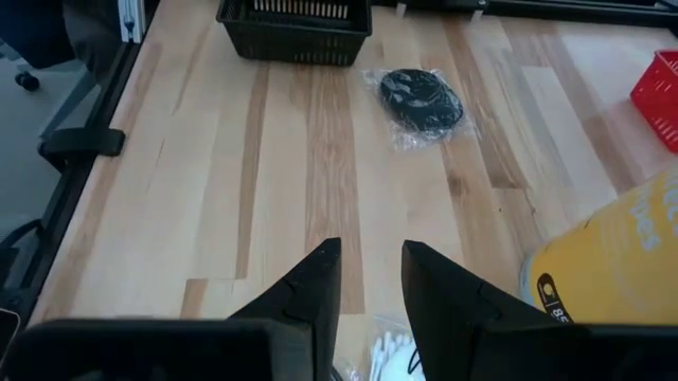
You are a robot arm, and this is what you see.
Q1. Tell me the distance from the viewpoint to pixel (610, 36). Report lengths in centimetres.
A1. 48.6 centimetres

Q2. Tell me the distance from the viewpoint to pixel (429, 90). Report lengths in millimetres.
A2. 368 millimetres

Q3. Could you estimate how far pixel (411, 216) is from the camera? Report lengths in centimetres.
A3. 30.4 centimetres

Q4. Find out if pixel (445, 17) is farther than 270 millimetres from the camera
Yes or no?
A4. yes

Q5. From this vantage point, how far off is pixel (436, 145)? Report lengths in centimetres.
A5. 34.9 centimetres

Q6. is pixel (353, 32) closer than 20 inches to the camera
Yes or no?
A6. yes

